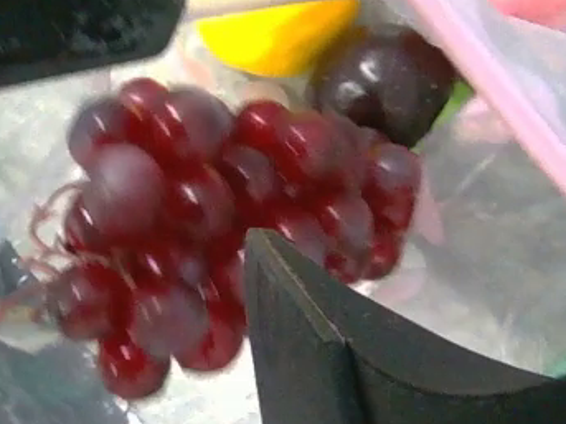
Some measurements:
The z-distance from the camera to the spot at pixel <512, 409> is 1.9 inches.
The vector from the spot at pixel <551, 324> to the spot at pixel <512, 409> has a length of 11.6 inches.
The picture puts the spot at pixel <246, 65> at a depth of 12.3 inches.
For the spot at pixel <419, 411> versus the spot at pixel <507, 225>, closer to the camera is the spot at pixel <419, 411>.
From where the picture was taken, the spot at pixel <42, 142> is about 16.3 inches away.
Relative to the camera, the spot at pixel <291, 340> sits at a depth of 4.3 inches.
